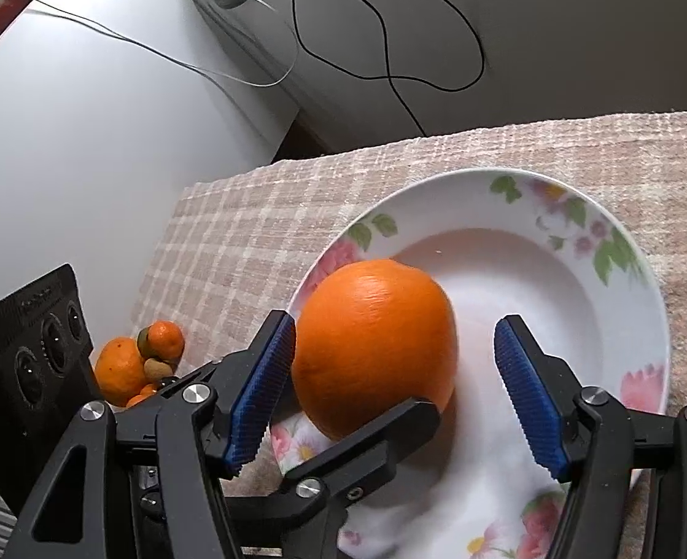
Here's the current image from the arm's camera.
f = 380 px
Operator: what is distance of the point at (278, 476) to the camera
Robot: That's 205 millimetres.
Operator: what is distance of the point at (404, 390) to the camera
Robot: That's 127 millimetres.
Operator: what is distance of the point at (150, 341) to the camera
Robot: That's 314 millimetres.
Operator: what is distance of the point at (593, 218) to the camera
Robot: That's 118 millimetres.
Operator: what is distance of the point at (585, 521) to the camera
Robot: That's 43 millimetres.
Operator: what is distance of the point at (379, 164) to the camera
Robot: That's 263 millimetres.
